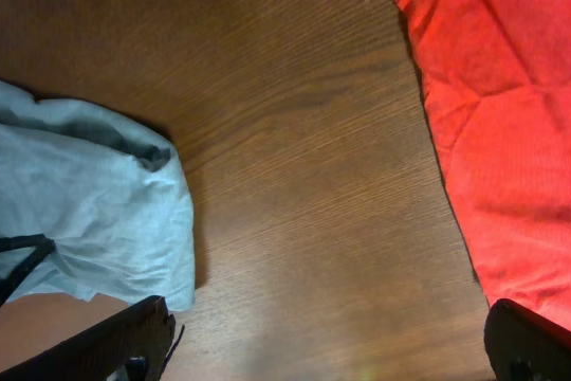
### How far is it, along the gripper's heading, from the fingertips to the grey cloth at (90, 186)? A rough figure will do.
7 in along the approach axis.

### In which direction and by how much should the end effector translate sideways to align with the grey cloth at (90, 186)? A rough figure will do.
8 in to the left or so.

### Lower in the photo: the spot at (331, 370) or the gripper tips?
In the photo, the spot at (331, 370) appears lower than the gripper tips.

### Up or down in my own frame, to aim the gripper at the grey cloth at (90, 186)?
Shift down.

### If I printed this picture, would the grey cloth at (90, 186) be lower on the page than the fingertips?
No.

